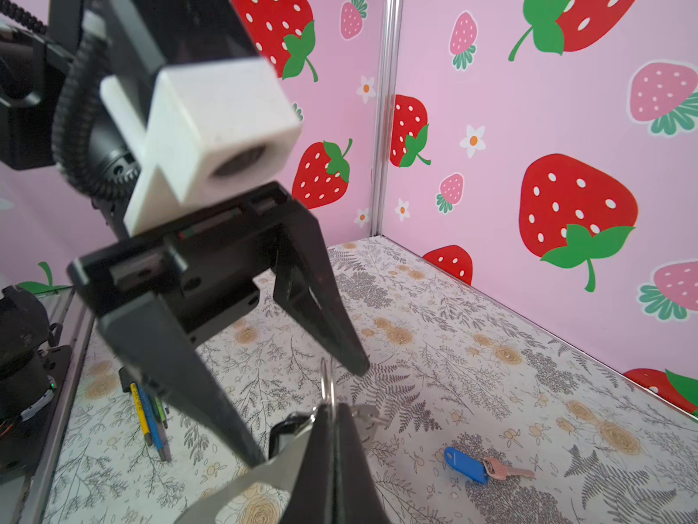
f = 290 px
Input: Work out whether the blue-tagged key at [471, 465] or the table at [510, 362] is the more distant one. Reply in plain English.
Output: Between the blue-tagged key at [471, 465] and the table at [510, 362], the object deeper in the scene is the table.
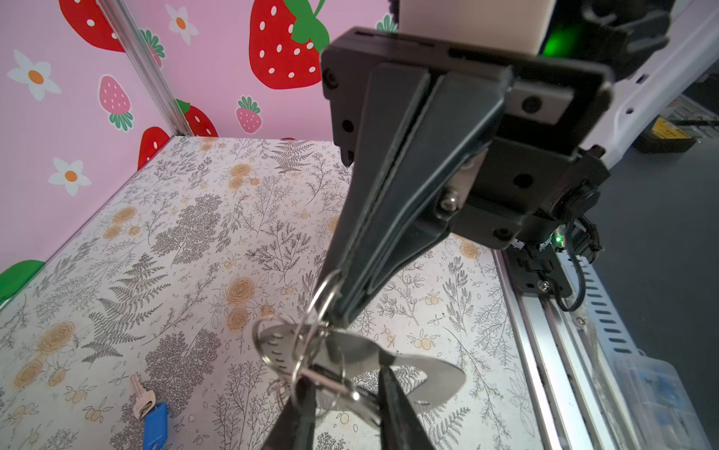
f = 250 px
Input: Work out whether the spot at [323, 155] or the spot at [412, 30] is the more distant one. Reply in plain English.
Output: Between the spot at [323, 155] and the spot at [412, 30], the object deeper in the scene is the spot at [323, 155].
